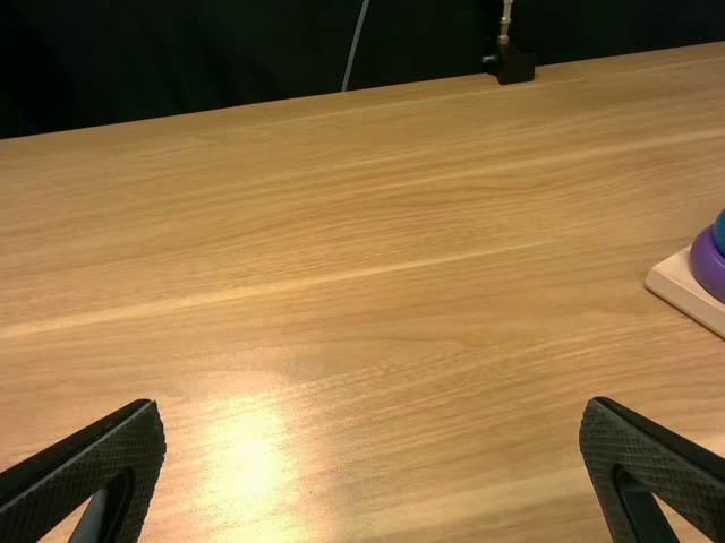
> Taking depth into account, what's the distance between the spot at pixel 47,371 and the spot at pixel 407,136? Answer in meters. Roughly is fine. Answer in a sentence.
The real-world distance between the spot at pixel 47,371 and the spot at pixel 407,136 is approximately 0.37 m.
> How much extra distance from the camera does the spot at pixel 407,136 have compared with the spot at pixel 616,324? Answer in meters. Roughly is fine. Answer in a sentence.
The extra depth of the spot at pixel 407,136 over the spot at pixel 616,324 is 0.20 m.
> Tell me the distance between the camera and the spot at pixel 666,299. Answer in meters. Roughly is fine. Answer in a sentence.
The spot at pixel 666,299 has a depth from the camera of 0.27 m.
